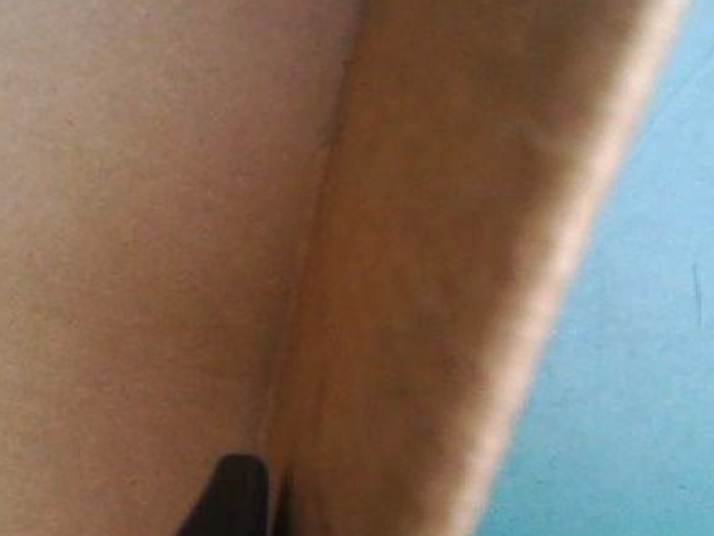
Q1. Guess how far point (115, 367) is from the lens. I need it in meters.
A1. Its depth is about 0.155 m.

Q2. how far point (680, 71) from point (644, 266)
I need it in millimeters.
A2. Best guess: 34 mm.

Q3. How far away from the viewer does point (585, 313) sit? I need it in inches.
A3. Approximately 6.7 in.

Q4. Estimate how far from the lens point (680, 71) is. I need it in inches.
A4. 6.4 in.

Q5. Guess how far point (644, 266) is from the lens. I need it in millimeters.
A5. Somewhere near 168 mm.

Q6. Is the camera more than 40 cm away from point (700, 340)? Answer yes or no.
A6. No

